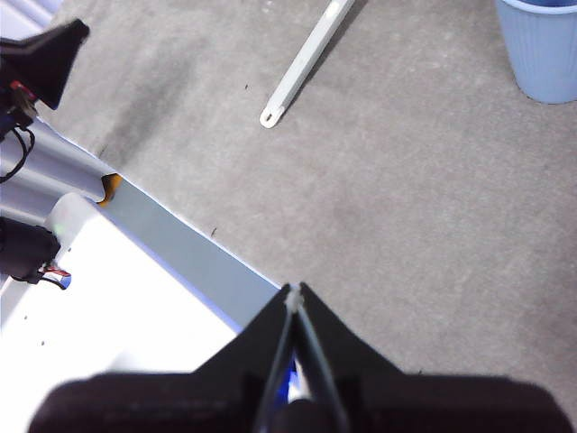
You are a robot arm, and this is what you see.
1. Give me the range from the camera to the brush handle near (302,66). [millimeters]
~385 millimeters.
2. How much is the distance from the spot at (483,250) to the cup near (540,47) (millimeters)?
~129 millimeters.
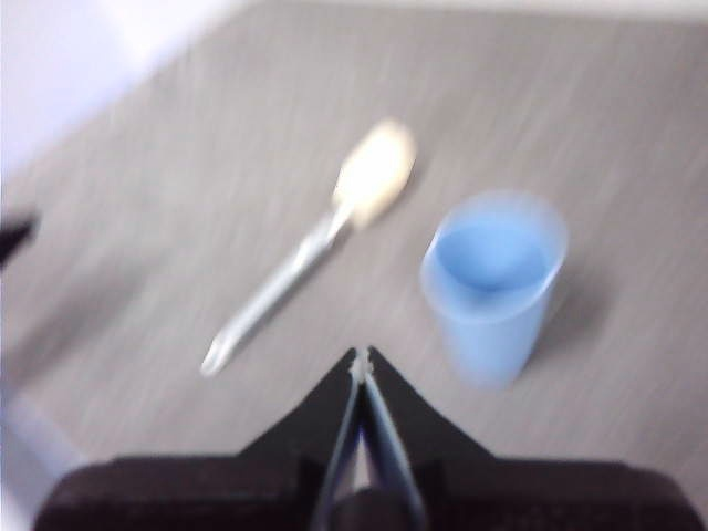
3. Give me the range from the camera to the spot at (183,94). [millimeters]
~804 millimeters.
4. How much is the distance from the brush near (310,249) to the cup near (492,282) (millimeters)?
~195 millimeters.
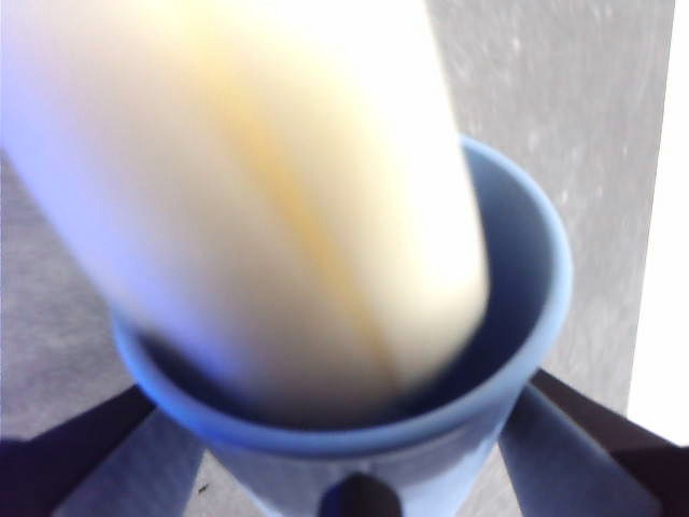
5. Give me the range from the camera to the spot at (47,439). [millimeters]
~68 millimeters.
6. How much is the distance from the spot at (173,55) to the cup near (526,279) (millimeters)?
~80 millimeters.
